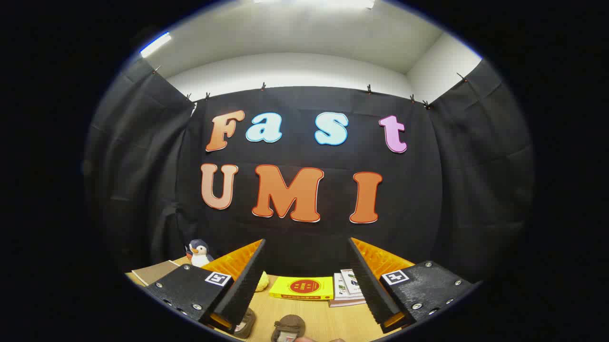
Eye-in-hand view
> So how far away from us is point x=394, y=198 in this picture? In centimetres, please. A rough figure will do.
78
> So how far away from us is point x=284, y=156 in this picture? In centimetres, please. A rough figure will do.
88
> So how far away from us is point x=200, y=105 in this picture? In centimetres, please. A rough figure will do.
110
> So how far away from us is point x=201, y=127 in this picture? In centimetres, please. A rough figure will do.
104
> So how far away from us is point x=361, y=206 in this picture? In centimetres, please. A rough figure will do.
79
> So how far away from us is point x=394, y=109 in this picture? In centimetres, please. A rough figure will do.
90
